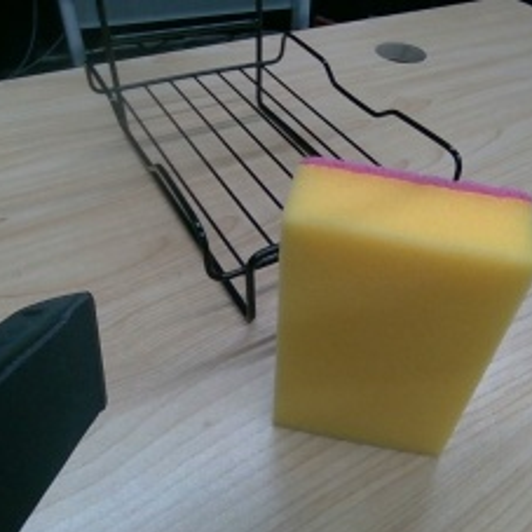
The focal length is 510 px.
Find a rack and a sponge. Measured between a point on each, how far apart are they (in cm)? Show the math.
Rack: pixel (221, 125), depth ≈ 37.3 cm
Sponge: pixel (408, 247), depth ≈ 13.5 cm
Difference in the image plane ≈ 13.7 cm
Depth difference = 37.3 - 13.5 = 23.8 cm
Total distance = √(difference in the image plane² + depth difference²) = √(13.7² + 23.8²) = 27.5 cm
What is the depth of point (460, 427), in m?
0.216
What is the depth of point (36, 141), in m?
0.343
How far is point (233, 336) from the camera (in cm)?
24.1
